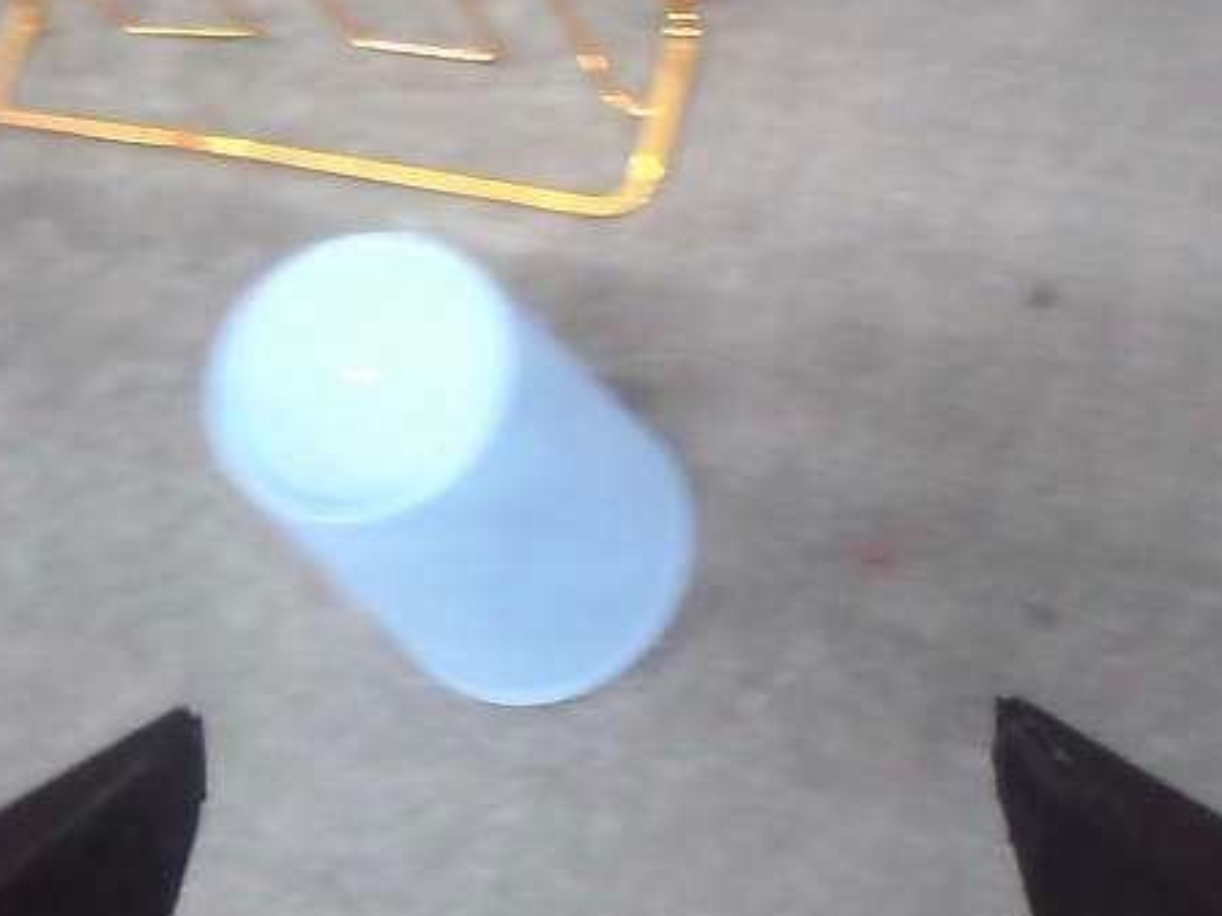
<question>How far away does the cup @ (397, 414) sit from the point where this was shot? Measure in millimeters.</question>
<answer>211</answer>
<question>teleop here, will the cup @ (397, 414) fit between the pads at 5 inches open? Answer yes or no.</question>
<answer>Yes.</answer>
